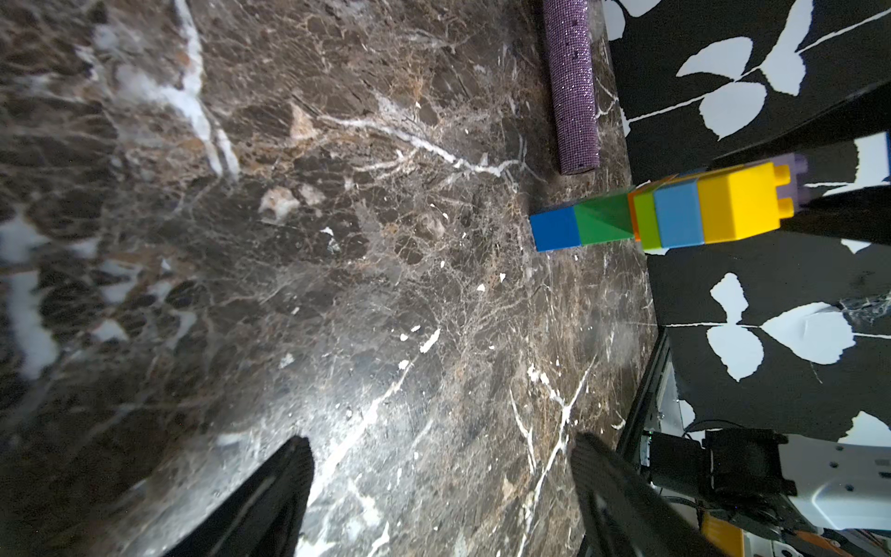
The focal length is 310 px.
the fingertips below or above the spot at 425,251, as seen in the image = Below
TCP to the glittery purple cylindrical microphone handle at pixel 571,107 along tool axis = 28.6 cm
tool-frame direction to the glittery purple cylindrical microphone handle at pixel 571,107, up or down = Up
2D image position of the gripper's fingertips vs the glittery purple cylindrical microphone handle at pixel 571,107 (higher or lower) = Lower
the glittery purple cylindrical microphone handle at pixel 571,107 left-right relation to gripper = Right
